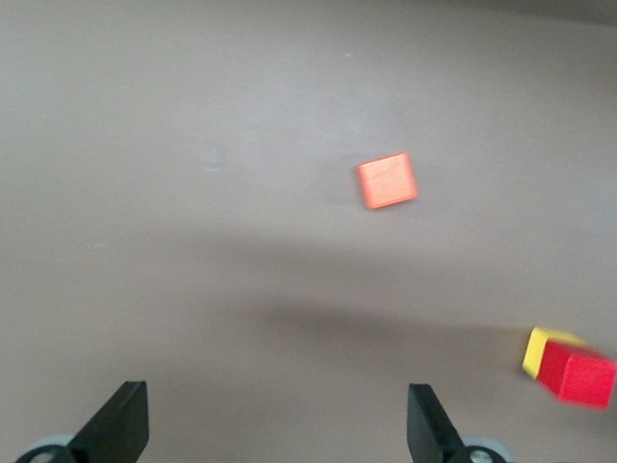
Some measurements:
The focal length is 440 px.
Input: Where along the depth axis is the surface at x=219, y=456, counting from the camera?
(1) 0.550 m (2) 0.336 m
Output: (1)
Input: 0.2 m: is the surface at x=303, y=407 farther than that from the camera?
(1) No (2) Yes
Output: (2)
Input: What's the depth of the surface at x=258, y=257 in this frame?
(1) 0.156 m (2) 0.284 m (3) 0.086 m (4) 0.517 m
Output: (4)
Input: What's the distance to the surface at x=120, y=110 from the camera position?
(1) 0.499 m (2) 0.059 m (3) 0.244 m (4) 0.120 m
Output: (1)
Input: Work out how far the surface at x=303, y=407 is from the surface at x=219, y=456.
(1) 0.125 m (2) 0.239 m
Output: (1)
Input: Estimate how far the surface at x=522, y=298 lies from the surface at x=200, y=282 in the physical scene.
(1) 0.559 m (2) 0.379 m (3) 0.257 m
Output: (2)
Input: How far away from the viewer does the surface at x=522, y=298 sit?
(1) 1.587 m (2) 2.783 m (3) 0.516 m (4) 0.905 m
Output: (3)
Input: Along the viewing direction, how far away is the surface at x=11, y=112?
(1) 1.001 m (2) 0.127 m (3) 0.252 m (4) 0.503 m
Output: (4)
